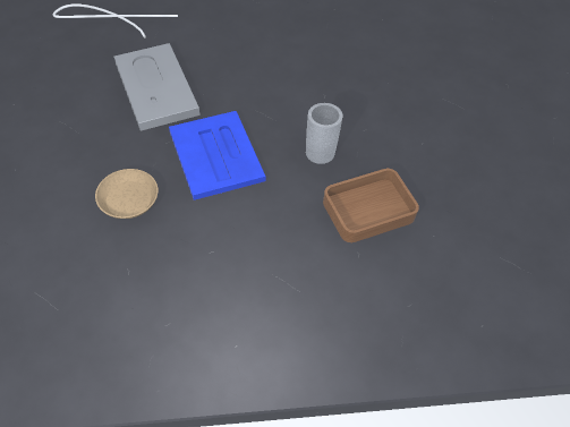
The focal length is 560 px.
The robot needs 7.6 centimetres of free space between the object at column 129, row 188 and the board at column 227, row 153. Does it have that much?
No.
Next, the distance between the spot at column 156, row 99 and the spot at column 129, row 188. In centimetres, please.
14.5 centimetres.
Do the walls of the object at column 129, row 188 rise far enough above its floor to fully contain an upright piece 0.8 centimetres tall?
Yes.
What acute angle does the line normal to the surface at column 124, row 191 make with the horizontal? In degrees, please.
90°.
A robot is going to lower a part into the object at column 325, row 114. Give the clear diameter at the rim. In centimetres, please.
3.3 centimetres.
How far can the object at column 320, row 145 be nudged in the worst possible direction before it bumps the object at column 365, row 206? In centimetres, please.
4.7 centimetres.
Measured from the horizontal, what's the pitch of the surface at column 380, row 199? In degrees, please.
0°.
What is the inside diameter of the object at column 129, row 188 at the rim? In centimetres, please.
6.9 centimetres.
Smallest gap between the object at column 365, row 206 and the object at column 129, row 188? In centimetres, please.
19.5 centimetres.
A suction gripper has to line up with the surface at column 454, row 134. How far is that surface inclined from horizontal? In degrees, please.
0°.
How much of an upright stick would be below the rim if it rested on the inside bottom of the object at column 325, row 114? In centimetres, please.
5.9 centimetres.
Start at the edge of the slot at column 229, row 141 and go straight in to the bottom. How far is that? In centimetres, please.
0.5 centimetres.
